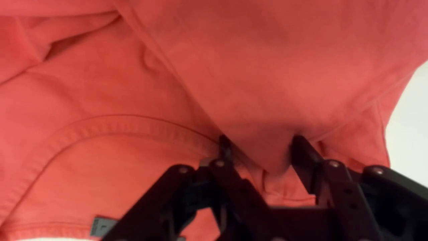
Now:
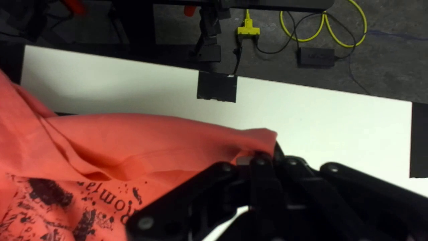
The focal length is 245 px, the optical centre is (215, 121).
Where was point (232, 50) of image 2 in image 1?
out of view
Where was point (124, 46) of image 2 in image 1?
out of view
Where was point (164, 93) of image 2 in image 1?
out of view
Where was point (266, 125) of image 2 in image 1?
out of view
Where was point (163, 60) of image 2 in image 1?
out of view
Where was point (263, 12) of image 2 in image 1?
out of view
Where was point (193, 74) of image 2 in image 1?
out of view
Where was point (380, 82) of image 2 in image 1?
out of view
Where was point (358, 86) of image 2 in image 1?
out of view
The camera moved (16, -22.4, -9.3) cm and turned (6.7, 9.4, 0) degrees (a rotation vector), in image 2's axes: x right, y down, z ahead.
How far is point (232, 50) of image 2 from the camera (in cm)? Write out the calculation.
Match in image 1: out of view, so can't triangulate
Depth by eye ≈ 113.4 cm
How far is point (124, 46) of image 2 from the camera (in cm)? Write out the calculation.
Match in image 1: out of view, so can't triangulate
Depth by eye ≈ 100.8 cm
